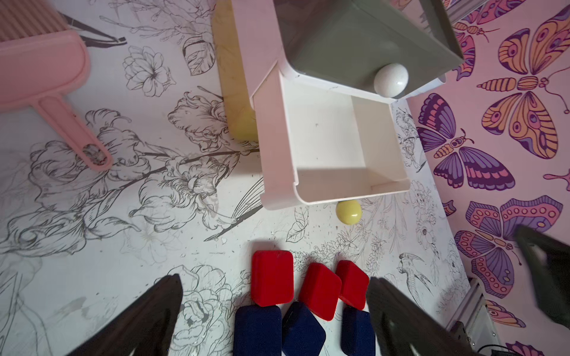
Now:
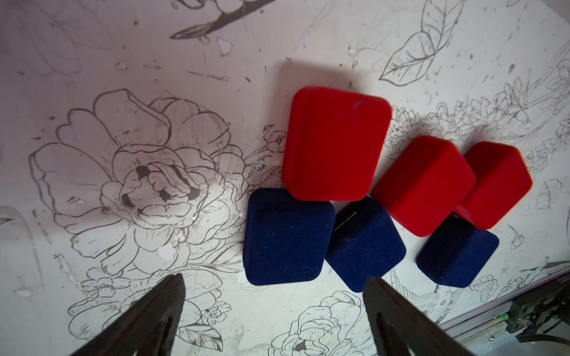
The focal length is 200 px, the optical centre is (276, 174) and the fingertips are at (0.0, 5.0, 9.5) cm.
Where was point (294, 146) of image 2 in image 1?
[255, 279]
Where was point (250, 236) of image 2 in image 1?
[236, 342]
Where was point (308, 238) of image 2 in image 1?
[270, 331]
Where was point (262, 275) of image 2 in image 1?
out of view
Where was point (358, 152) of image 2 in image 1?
[283, 276]
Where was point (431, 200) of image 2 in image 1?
[324, 296]
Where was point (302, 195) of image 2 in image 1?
[263, 303]
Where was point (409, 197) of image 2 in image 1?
[313, 296]
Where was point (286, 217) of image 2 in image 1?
[256, 321]
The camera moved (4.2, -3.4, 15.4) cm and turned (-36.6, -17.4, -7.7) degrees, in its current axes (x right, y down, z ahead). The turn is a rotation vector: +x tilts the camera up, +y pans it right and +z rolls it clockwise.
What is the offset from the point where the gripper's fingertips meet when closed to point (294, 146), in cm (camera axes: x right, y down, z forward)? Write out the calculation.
In image 1: (255, 279)
Lens distortion: small, but non-square pixels can throw off triangulation
Estimated depth ≈ 11.0 cm
Right of the camera = (x − centre x) × depth ÷ focal length = (294 − 276) × 11.0 ÷ 200 = 1.0 cm
Down from the camera = (y − centre y) × depth ÷ focal length = (146 − 174) × 11.0 ÷ 200 = -1.5 cm
Offset = (right, down, depth) − fingertips = (1.0, -1.5, 11.0) − (0.0, 5.0, 9.5) = (1.0, -6.5, 1.5) cm
Between the fingers? no
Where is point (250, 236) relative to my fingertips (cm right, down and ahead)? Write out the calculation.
In image 1: (236, 342)
Lens distortion: small, but non-square pixels can throw off triangulation
Estimated depth ≈ 12.2 cm
Right of the camera ≈ -1.6 cm
Down from the camera ≈ 3.5 cm
Offset = (right, down, depth) − fingertips = (-1.6, 3.5, 12.2) − (0.0, 5.0, 9.5) = (-1.6, -1.5, 2.7) cm
Between the fingers? no
